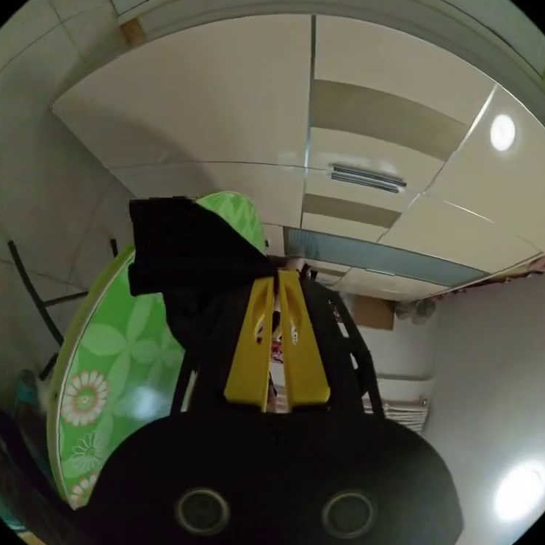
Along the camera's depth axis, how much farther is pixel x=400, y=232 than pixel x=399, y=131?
approx. 23.6 inches
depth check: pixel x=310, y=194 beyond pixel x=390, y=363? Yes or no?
no
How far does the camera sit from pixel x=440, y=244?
approx. 42.6 inches
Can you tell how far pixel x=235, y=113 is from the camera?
approx. 23.5 inches
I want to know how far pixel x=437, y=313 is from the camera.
approx. 109.9 inches
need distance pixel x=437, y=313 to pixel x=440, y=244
approx. 101.0 inches
